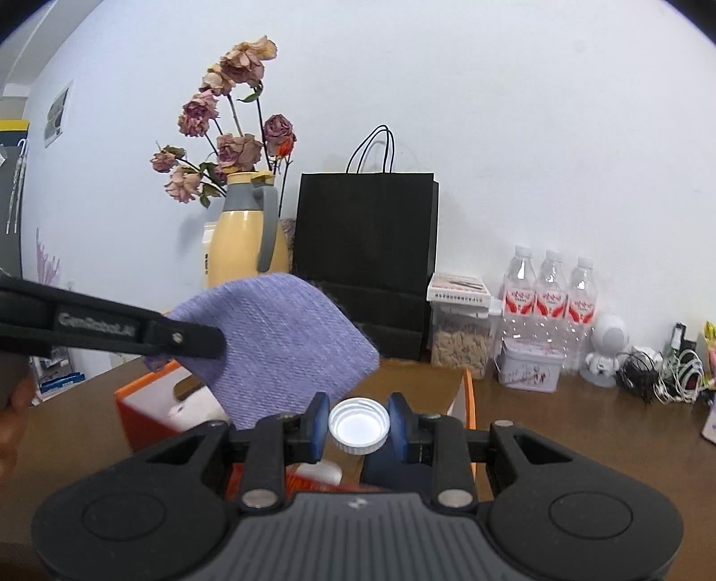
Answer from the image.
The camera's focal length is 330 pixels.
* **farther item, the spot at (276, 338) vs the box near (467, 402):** The box near (467, 402).
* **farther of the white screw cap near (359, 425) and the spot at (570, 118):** The spot at (570, 118).
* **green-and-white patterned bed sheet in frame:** No.
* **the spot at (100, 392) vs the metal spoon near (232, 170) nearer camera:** Can't see any metal spoon.
